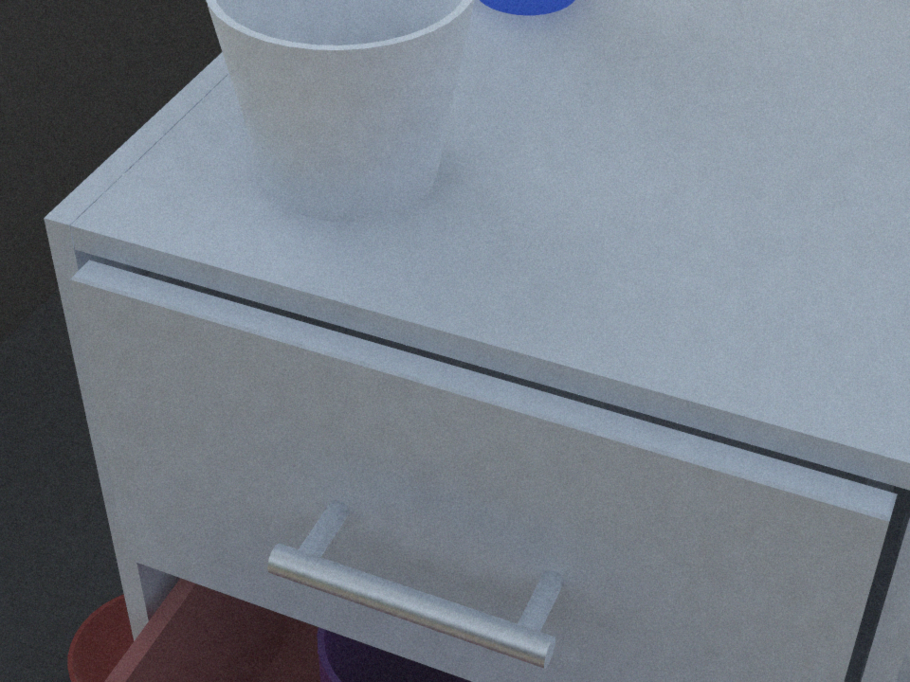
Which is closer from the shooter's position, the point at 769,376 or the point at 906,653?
the point at 769,376

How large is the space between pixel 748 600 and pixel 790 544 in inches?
1.27

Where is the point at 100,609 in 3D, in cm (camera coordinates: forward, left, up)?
(97.6, 22.9, -17.3)

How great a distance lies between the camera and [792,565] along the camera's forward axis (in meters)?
0.469

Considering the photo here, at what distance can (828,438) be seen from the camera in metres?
0.449

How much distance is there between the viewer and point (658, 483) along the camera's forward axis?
1.545 ft

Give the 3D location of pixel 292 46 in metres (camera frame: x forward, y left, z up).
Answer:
(0.471, 0.051, 0.091)

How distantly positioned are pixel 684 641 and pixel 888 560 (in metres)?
0.153

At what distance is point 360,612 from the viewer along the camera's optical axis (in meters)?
0.578

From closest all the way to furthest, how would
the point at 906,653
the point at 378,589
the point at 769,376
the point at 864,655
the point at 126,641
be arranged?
the point at 769,376 → the point at 378,589 → the point at 864,655 → the point at 906,653 → the point at 126,641

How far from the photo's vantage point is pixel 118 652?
987mm

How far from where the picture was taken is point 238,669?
74.0 cm

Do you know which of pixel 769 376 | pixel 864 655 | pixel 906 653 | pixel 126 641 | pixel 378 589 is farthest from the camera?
pixel 126 641

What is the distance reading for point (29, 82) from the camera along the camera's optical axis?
3.863 ft

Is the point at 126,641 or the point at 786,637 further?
the point at 126,641

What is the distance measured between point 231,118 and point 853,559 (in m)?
0.283

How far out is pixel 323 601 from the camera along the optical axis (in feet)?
1.916

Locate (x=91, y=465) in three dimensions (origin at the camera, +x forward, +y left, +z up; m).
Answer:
(1.132, 0.272, -0.093)

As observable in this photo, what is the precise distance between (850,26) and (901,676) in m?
0.468

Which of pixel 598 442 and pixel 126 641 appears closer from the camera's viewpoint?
pixel 598 442

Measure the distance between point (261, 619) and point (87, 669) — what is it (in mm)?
263

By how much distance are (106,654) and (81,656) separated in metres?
0.023

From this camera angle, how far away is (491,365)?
486 mm
